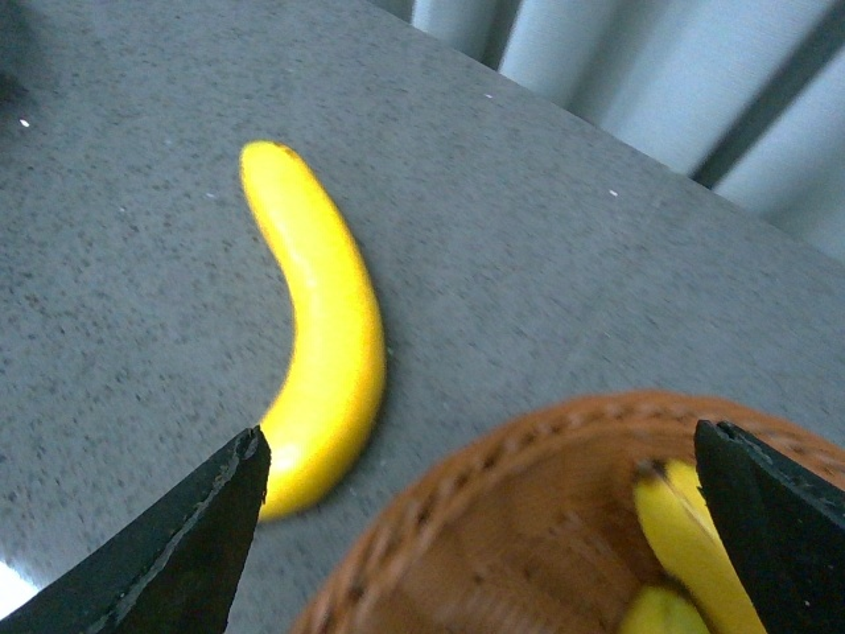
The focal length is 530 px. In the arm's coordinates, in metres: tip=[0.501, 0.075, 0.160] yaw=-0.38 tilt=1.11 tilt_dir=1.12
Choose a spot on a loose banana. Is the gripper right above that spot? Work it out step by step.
Loose banana: at (324, 332)
Going straight down, the gripper lands at: (411, 519)
Error right in the picture ≈ -0.034 m
Error up in the picture ≈ 0.077 m
Picture right, in the arm's axes = (cos(yaw), sin(yaw)) = (cos(-0.38), sin(-0.38)) = (0.929, -0.371)
Picture up, in the arm's axes = (-sin(yaw), cos(yaw)) = (0.371, 0.929)
Move = error right · picture right + error up · picture up = -0.034 · (0.929, -0.371) + 0.077 · (0.371, 0.929) = (-0.003, 0.084) m
New position = tip + move = (0.501, 0.075) + (-0.003, 0.084) = (0.498, 0.159) m
Distance to move = √((-0.003)² + 0.084²) = 0.084 m
Lined up (within 0.02 m)? 0.084 ≥ 0.02, so no
